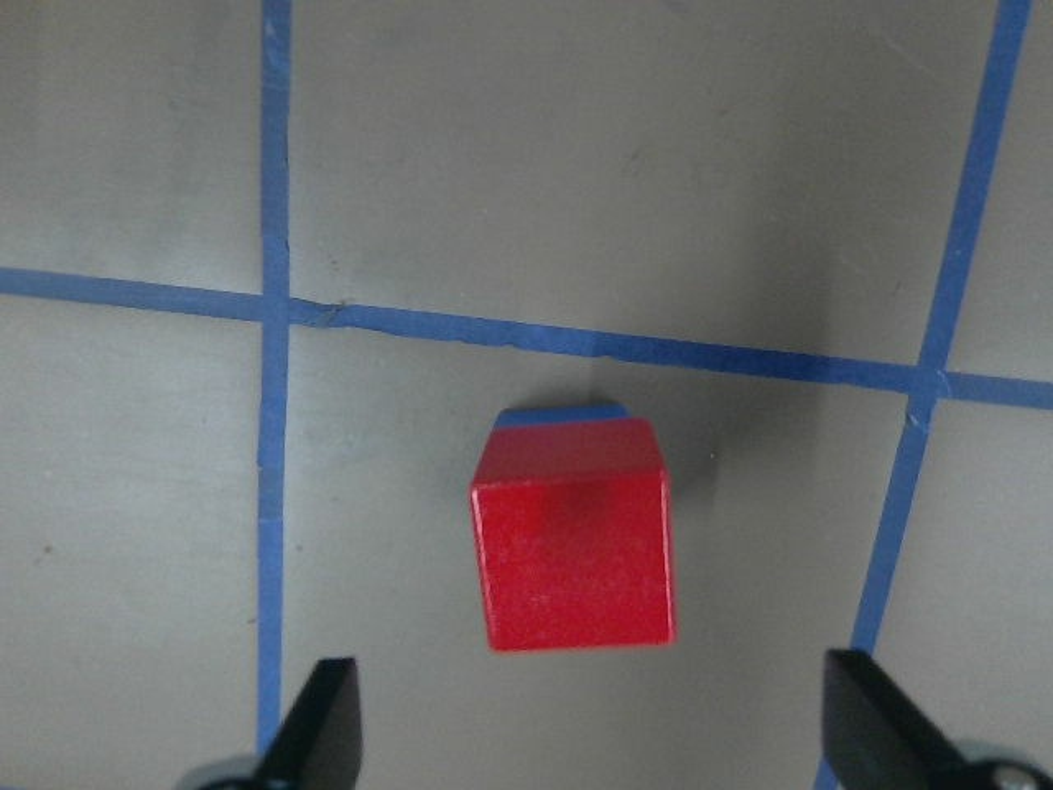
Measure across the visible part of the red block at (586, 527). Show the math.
True span: about 4.9 cm
Edges: (473, 532), (671, 524)
Span in pixels = sqrt((671 - 473)^2 + (532 - 524)^2) = 198 px
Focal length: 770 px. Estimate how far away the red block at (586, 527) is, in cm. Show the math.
Distance from the camera = focal length * true span / span in pixels = 770 * 4.9 / 198 = 19.1 cm
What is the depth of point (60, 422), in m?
0.296
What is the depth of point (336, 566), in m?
0.305
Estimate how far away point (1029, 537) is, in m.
0.284
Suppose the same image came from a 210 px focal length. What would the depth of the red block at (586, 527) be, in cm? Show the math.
Distance from the camera = focal length * true span / span in pixels = 210 * 4.9 / 198 = 5.2 cm
